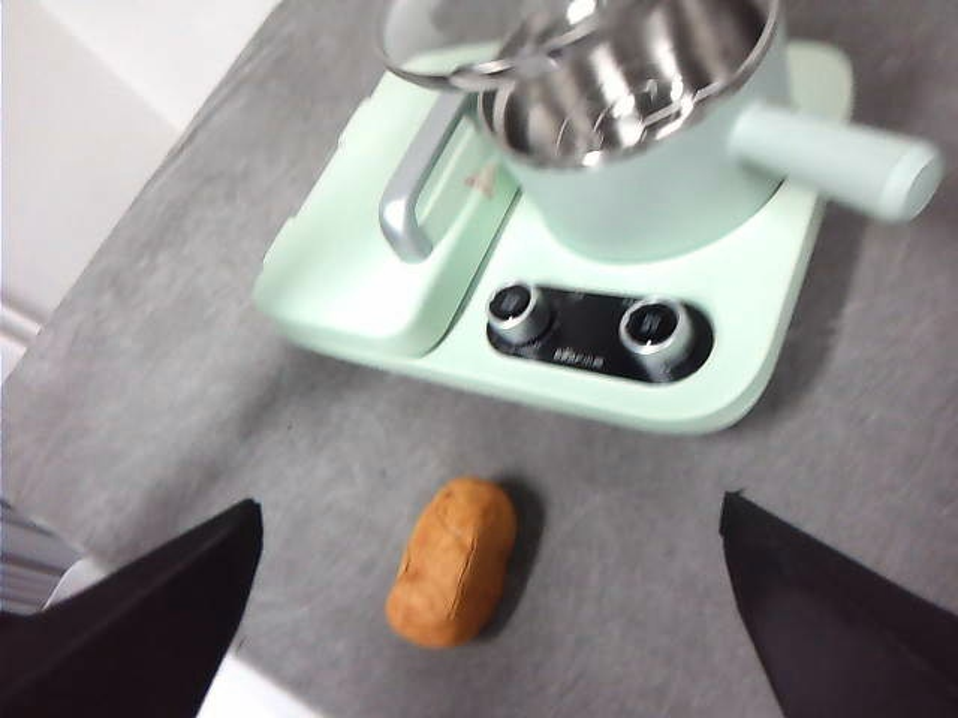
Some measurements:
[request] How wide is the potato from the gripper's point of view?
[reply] About 5.9 cm
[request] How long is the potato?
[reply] About 9.1 cm
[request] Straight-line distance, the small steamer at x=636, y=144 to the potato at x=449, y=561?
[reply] About 22.3 cm
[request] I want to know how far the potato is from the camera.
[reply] About 34.9 cm
